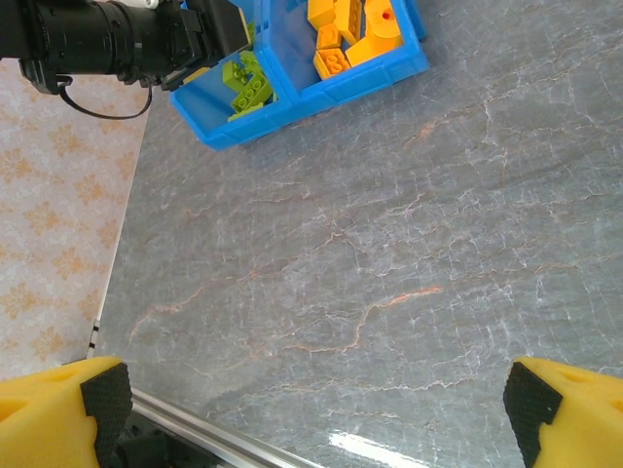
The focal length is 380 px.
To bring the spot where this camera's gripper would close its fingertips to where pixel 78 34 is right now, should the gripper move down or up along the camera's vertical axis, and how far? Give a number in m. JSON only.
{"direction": "up", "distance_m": 0.183}

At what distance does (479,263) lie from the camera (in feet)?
1.14

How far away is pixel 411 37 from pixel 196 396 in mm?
491

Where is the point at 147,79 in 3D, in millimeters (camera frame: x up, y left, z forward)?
(148, 164, 370)

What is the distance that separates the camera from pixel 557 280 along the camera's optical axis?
31.3cm

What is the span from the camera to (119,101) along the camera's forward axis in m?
0.75

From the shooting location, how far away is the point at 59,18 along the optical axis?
0.27 metres

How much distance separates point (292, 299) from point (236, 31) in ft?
0.96

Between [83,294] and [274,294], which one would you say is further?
[83,294]

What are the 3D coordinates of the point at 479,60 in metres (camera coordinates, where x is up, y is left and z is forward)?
(0.176, -0.170, 0.391)

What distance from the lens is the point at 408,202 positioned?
1.309 feet

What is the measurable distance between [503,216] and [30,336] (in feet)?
2.46

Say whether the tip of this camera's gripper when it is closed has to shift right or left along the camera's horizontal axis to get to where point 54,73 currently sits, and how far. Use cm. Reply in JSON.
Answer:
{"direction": "left", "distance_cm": 20.3}

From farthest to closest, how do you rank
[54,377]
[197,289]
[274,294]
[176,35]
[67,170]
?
[67,170] → [197,289] → [274,294] → [176,35] → [54,377]

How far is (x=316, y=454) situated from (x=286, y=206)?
0.28 metres

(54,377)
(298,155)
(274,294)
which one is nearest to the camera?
(54,377)

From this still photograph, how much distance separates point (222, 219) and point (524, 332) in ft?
1.30

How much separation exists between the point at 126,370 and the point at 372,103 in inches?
16.50

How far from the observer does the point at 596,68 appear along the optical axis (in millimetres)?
332

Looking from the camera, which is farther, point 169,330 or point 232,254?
point 169,330

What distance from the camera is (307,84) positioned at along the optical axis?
1.495 ft

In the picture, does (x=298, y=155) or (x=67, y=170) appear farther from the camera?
(x=67, y=170)

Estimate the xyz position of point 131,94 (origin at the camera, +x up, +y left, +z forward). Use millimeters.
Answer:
(281, 377, 776)

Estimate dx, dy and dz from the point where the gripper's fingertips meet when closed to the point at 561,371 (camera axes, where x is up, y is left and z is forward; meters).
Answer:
(0.005, -0.052, -0.012)

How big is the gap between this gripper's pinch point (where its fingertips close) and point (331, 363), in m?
0.33

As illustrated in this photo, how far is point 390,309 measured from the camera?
0.38 m

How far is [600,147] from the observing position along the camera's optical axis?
0.32 m
